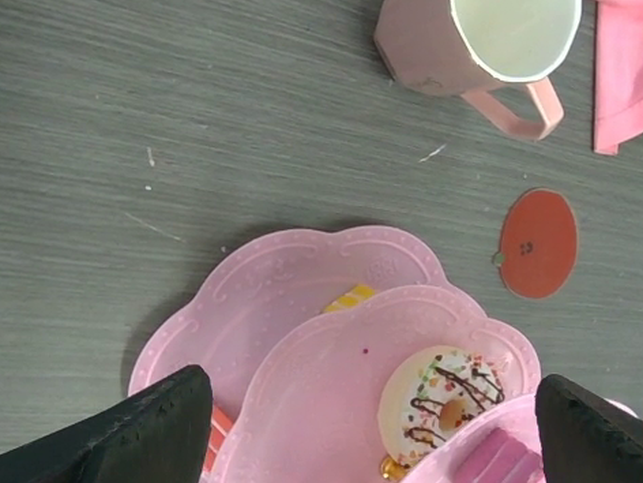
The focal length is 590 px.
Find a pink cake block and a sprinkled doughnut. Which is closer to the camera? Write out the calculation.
Pink cake block: at (497, 472), depth ≈ 19.2 cm
Sprinkled doughnut: at (442, 389), depth ≈ 28.9 cm
Depths: 19.2 < 28.9
Closer: pink cake block
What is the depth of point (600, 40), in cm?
45.3
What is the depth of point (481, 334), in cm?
31.7
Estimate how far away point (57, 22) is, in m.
0.307
